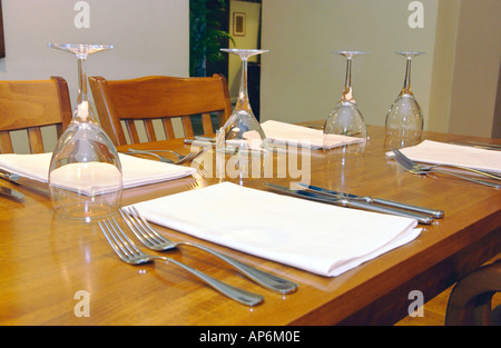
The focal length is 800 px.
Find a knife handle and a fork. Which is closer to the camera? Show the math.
Knife handle: pixel (391, 211), depth ≈ 94.6 cm
Fork: pixel (169, 245), depth ≈ 80.7 cm
Comparison: 80.7 < 94.6
Answer: fork
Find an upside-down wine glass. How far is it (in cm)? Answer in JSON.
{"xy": [85, 157], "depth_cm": 92.0}
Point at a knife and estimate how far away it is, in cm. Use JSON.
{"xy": [350, 202], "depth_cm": 98.4}
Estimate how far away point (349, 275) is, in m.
0.76
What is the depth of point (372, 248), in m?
0.81
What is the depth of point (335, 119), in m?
1.38
